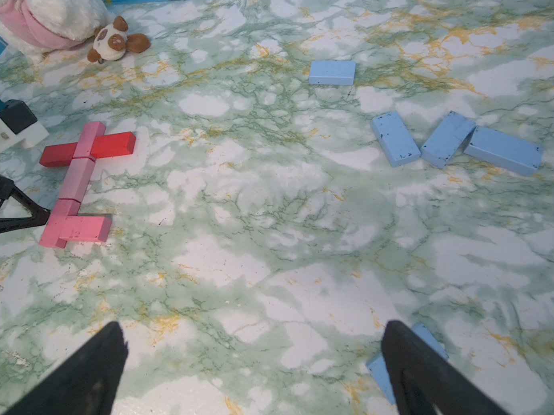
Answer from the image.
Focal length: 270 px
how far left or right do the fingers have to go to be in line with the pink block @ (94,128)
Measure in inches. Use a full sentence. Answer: The horizontal offset in the image from the tool tip to the pink block @ (94,128) is 9.5in left.
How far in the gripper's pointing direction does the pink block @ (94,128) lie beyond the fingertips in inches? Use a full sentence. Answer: The fingertips would draw level with the pink block @ (94,128) after a forward move of 13.6in.
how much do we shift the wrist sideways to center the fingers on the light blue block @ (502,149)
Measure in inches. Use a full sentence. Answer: Relative to the jaws, the side-to-side position of the light blue block @ (502,149) is 10.4in right.
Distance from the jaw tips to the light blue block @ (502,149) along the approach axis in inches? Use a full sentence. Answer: Measured along the approach axis, the fingertips are short of the light blue block @ (502,149) by 8.1in.
